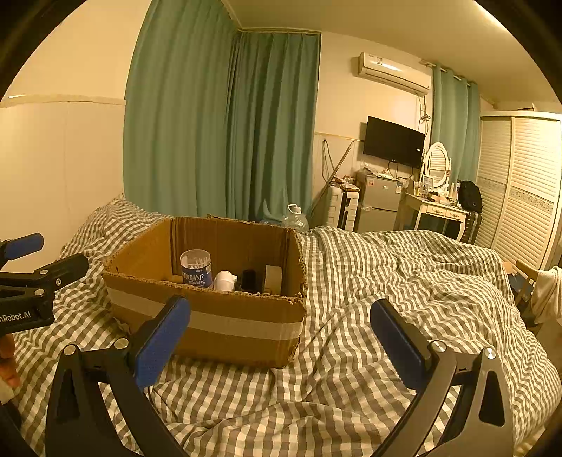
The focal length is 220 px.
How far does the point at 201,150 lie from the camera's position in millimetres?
1565

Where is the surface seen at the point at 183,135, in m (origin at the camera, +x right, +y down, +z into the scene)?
(-0.678, -0.701, 1.282)

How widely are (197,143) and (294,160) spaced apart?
1024mm

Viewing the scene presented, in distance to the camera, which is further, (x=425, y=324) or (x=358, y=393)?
(x=425, y=324)

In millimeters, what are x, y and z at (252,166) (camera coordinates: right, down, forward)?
(-317, -757, 2279)

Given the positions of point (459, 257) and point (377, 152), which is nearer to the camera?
point (459, 257)

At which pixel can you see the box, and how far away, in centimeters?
[210, 323], 22.9 centimeters

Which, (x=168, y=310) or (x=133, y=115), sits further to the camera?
(x=133, y=115)

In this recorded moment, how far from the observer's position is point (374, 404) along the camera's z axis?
16.0 centimetres

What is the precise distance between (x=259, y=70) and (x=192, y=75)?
1093 millimetres

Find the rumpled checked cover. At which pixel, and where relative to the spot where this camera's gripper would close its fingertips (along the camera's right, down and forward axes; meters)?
(404,281), offset (0.326, 0.083, 0.372)

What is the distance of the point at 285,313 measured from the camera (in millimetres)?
228

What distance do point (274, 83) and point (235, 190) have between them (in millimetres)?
1299

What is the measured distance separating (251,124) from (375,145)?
4.421 ft

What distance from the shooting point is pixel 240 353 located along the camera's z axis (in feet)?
0.828

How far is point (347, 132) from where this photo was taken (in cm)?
203.8

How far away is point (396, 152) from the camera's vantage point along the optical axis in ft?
6.500

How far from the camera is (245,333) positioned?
0.236m

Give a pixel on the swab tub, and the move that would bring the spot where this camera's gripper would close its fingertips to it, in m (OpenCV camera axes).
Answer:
[196,268], offset (-0.151, 0.022, 0.234)

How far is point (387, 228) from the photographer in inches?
77.62
